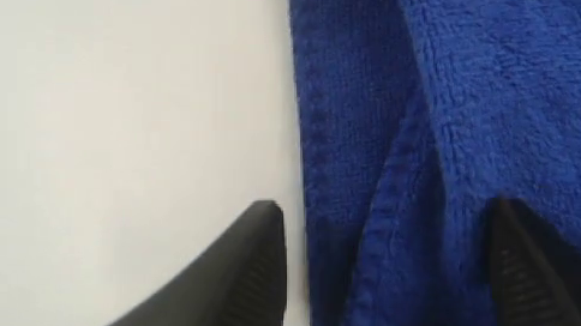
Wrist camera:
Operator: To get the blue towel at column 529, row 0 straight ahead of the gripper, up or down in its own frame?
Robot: up
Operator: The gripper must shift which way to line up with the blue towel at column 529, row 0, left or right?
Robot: right
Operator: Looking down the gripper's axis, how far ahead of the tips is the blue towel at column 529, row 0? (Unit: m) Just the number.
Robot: 0.023
